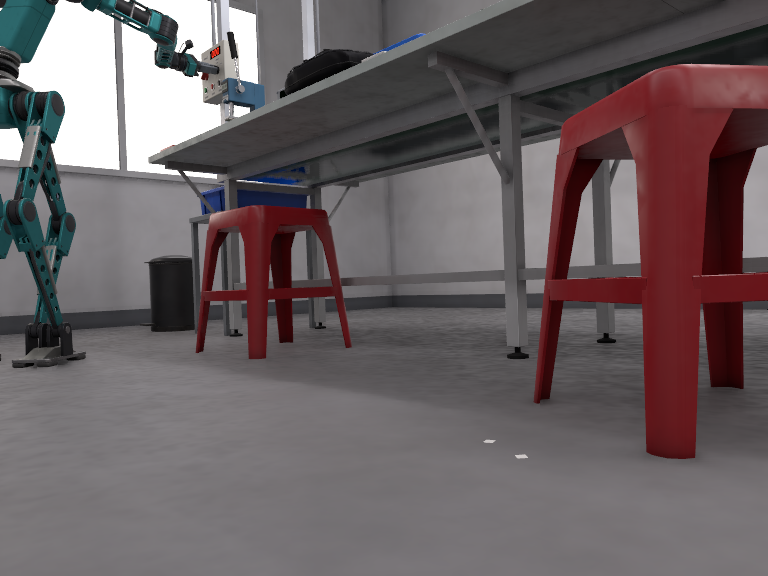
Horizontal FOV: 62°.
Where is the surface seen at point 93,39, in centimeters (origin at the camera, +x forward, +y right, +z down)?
(376.8, -172.9, -147.9)

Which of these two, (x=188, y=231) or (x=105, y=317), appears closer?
(x=105, y=317)

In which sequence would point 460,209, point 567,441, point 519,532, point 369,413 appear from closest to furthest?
point 519,532
point 567,441
point 369,413
point 460,209

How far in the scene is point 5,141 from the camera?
3451mm

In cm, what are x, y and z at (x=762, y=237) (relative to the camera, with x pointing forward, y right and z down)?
(324.5, 194.0, -25.9)

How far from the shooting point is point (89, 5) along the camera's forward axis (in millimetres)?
1973

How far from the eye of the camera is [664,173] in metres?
0.732

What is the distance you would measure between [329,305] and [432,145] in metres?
2.796

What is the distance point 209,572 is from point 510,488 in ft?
0.971

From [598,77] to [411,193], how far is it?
3.619 metres

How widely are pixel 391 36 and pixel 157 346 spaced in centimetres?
380.9

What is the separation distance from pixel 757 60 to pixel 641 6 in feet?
1.387

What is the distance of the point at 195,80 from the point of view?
419.5cm

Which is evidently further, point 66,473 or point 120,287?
point 120,287

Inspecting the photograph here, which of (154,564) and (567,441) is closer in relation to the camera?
(154,564)

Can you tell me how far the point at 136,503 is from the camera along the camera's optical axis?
61.2 centimetres

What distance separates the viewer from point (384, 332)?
2635 mm

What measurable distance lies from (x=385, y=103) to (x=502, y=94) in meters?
0.370

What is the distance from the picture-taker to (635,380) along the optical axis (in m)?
1.218

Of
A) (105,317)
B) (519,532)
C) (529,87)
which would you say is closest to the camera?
(519,532)

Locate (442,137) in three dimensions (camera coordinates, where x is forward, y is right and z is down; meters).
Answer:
(2.119, 0.196, -0.504)

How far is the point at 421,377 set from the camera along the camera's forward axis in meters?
1.355

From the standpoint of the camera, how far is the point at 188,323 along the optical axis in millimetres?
3222
